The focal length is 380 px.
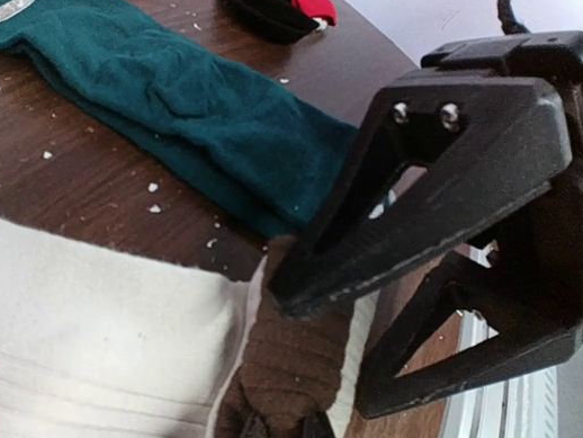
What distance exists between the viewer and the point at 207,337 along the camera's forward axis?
0.352 feet

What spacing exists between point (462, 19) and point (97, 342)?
64.4 cm

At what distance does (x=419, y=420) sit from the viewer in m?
0.146

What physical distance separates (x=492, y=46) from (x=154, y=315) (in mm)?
126

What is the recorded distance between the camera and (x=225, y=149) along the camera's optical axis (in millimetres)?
145

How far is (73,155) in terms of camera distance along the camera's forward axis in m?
0.120

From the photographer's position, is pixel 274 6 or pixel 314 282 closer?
pixel 314 282

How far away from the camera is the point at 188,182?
0.143 m

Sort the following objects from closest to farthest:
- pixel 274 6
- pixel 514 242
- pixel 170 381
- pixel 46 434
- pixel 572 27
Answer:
pixel 46 434 → pixel 170 381 → pixel 514 242 → pixel 274 6 → pixel 572 27

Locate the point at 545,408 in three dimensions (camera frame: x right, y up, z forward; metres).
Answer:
(0.189, -0.136, 0.212)

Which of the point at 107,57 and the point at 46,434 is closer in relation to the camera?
the point at 46,434

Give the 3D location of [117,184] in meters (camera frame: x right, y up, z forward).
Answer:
(-0.062, 0.013, 0.126)

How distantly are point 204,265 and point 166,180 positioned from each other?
3.7 cm

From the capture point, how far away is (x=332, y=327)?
0.099 meters

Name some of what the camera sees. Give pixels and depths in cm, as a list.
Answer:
- cream sock (59, 337): 8.5 cm

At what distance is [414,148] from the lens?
10.4 cm

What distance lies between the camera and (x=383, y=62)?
15.82 inches
